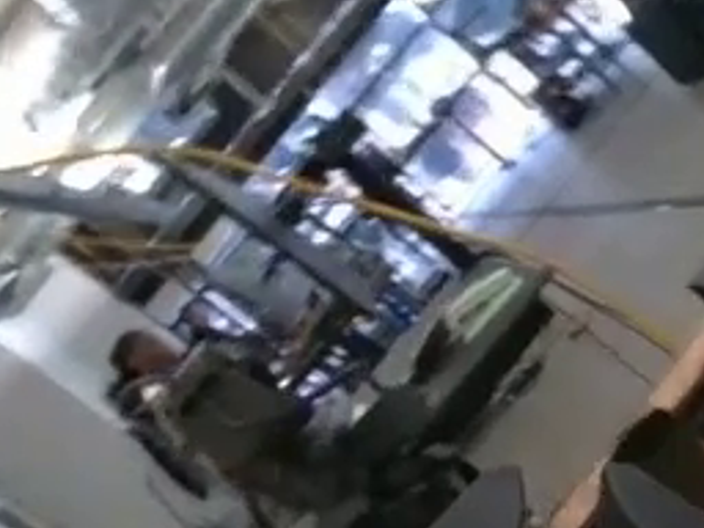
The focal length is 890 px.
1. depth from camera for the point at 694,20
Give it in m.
4.22
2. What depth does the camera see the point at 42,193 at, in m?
4.16
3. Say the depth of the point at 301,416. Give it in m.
0.64
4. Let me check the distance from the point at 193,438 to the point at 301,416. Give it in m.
0.07
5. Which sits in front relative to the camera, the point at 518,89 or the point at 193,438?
point at 193,438
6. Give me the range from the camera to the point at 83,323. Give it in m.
4.97
